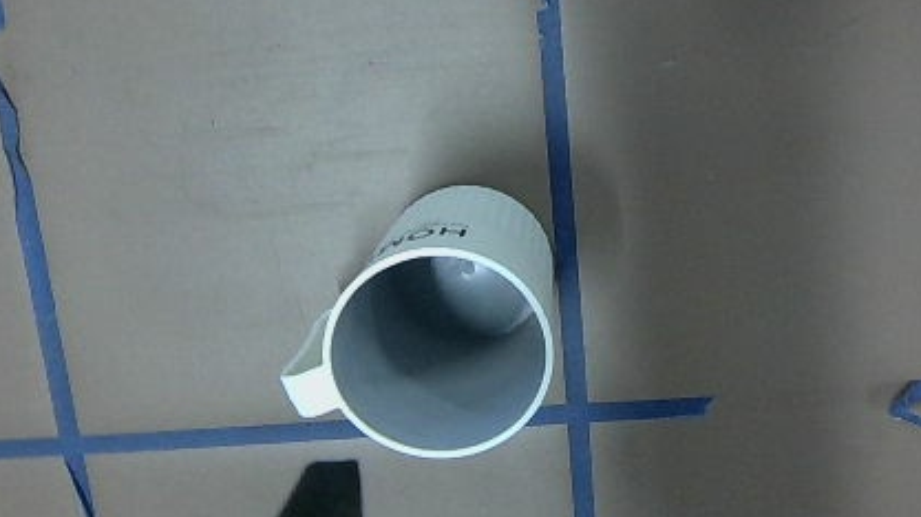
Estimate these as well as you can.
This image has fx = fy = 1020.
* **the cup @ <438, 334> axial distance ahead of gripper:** 29.9 centimeters
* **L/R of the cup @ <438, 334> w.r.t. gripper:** left
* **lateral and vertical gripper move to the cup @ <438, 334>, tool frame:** left 8.2 centimeters, then down 7.5 centimeters
